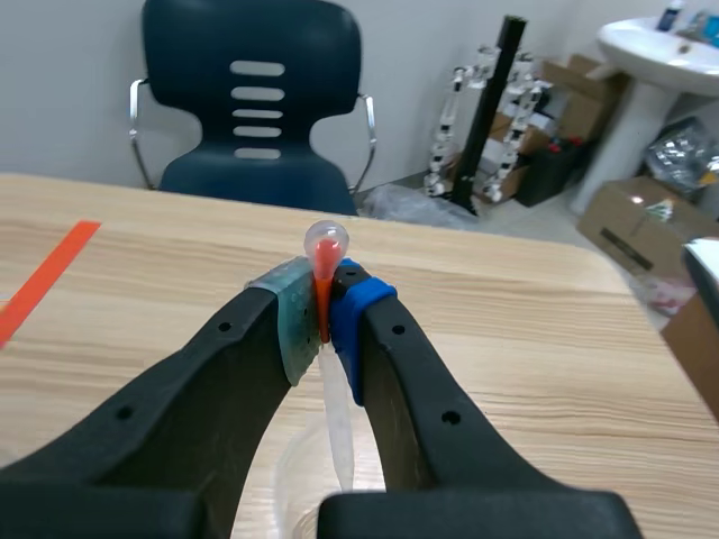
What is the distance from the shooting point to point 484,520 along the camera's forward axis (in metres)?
0.042

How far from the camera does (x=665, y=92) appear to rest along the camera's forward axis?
1.690 metres

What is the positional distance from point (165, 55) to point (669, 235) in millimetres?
1768

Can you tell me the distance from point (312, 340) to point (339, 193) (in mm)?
948

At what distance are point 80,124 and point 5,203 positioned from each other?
70.9cm

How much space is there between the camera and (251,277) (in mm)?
382

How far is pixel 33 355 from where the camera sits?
29.4 centimetres

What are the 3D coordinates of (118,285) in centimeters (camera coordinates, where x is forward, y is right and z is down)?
(35.1, -20.0, 1.5)

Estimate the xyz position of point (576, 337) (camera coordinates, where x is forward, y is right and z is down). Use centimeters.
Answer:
(39.0, 18.7, 6.3)

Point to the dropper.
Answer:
(325, 244)

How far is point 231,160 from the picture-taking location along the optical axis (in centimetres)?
107.5

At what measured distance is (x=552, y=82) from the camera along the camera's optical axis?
1988mm

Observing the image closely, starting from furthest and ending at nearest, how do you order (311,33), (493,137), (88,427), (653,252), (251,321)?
1. (493,137)
2. (653,252)
3. (311,33)
4. (251,321)
5. (88,427)

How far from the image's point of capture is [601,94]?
185.5 cm

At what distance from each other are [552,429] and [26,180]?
52.9 cm

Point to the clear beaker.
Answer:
(294, 463)

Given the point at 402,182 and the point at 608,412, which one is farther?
the point at 402,182

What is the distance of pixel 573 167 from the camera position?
2.054 m

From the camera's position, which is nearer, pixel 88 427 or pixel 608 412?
pixel 88 427
